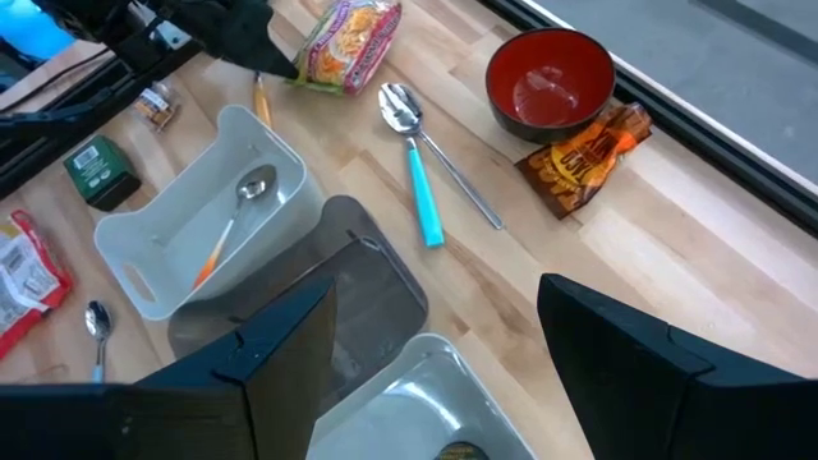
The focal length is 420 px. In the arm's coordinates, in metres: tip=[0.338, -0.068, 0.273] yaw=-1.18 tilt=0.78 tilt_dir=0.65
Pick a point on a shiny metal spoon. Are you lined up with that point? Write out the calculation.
Shiny metal spoon: pixel (399, 88)
Where the gripper would land if lowered straight down: (497, 365)
Error right in the image ≈ -0.083 m
Error up in the image ≈ 0.289 m
Image right, in the arm's axes = (cos(yaw), sin(yaw)) = (cos(-1.18), sin(-1.18)) = (0.381, -0.925)
Image up, in the arm's axes = (-sin(yaw), cos(yaw)) = (0.925, 0.381)
Move = error right × image right + error up × image up = -0.083 × (0.381, -0.925) + 0.289 × (0.925, 0.381) = (0.236, 0.187) m
Target = tip + move = (0.338, -0.068) + (0.236, 0.187) = (0.574, 0.119) m
Distance to move = √(0.236² + 0.187²) = 0.301 m
Lined up (within 0.02 m)? 0.301 ≥ 0.02, so no
